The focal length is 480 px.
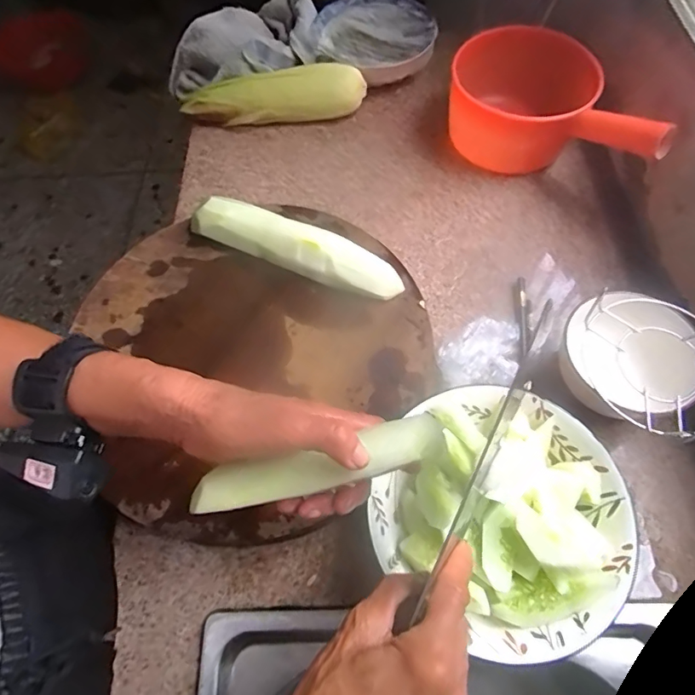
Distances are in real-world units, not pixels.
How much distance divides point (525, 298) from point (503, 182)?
7.02 inches

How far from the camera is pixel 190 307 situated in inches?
19.89

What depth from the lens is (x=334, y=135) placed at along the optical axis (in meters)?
0.664

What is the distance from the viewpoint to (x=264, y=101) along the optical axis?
0.643 m

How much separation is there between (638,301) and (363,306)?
10.38 inches

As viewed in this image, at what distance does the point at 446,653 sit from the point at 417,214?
0.485m

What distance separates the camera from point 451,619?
25.0 cm

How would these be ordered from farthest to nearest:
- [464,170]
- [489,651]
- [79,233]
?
1. [79,233]
2. [464,170]
3. [489,651]

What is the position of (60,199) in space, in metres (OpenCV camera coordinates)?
(-1.033, -0.533, 1.723)

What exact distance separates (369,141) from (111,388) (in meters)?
0.505

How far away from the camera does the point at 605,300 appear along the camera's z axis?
45.4cm

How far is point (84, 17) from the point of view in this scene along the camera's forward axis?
1932 mm

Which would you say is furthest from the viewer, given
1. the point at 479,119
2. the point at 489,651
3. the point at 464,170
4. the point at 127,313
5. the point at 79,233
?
the point at 79,233

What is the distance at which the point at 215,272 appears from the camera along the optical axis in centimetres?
52.6

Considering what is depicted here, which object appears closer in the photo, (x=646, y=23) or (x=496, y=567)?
(x=496, y=567)

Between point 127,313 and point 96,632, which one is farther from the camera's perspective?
point 127,313

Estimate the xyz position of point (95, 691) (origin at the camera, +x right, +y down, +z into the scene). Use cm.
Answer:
(-18.4, 25.1, 35.0)

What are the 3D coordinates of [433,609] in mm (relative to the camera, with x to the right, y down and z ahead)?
(46, 139, 254)

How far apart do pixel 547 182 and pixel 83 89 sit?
2038 millimetres

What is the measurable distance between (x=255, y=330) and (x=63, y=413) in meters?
0.222

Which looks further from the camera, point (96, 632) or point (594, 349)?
point (594, 349)

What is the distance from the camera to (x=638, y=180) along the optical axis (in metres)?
0.603

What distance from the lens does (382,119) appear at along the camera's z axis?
0.672m
